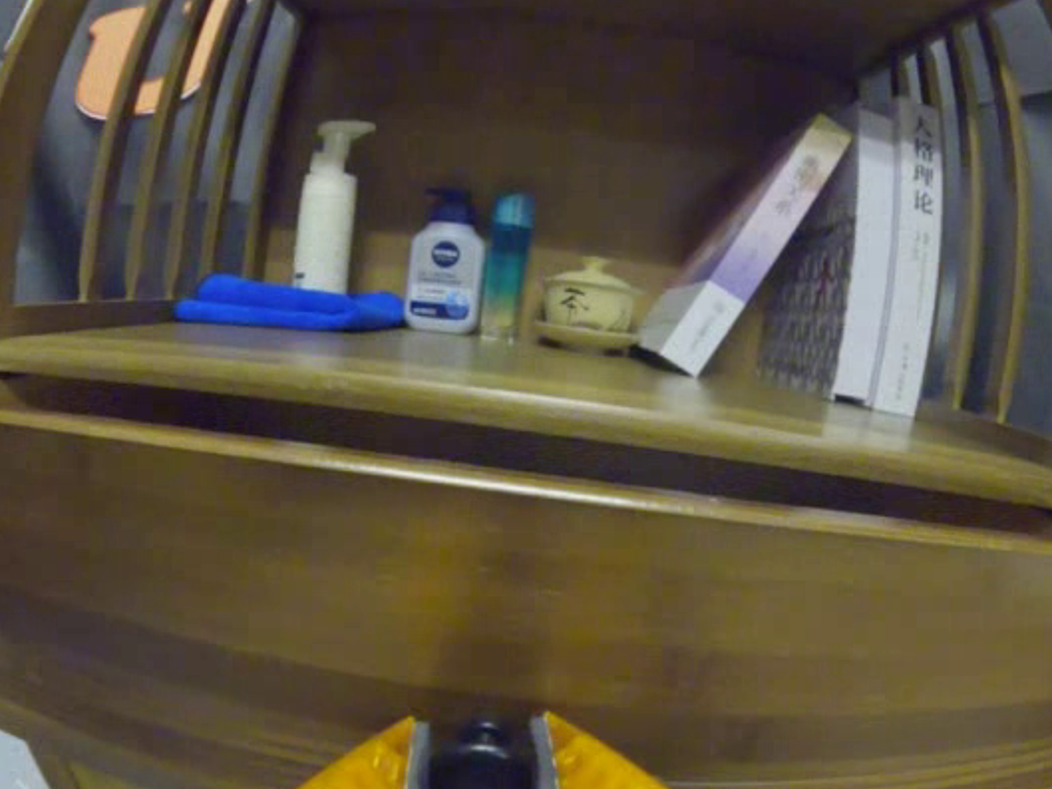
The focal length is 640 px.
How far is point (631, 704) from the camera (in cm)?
14.4
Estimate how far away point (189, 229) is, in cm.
40.6
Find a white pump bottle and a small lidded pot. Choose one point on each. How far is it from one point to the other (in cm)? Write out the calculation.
White pump bottle: pixel (329, 211), depth: about 45.0 cm
Small lidded pot: pixel (587, 301), depth: about 44.9 cm
Gap across the image: about 21.7 cm
Depth gap = 45.0 - 44.9 = 0.1 cm
Straight-line distance = sqrt(gap across the image^2 + depth gap^2) = sqrt(21.7^2 + 0.1^2) = 21.7 cm
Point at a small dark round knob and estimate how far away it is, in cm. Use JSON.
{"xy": [478, 762], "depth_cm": 12.1}
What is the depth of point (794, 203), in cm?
33.9
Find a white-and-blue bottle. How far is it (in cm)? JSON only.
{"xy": [448, 263], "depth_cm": 49.4}
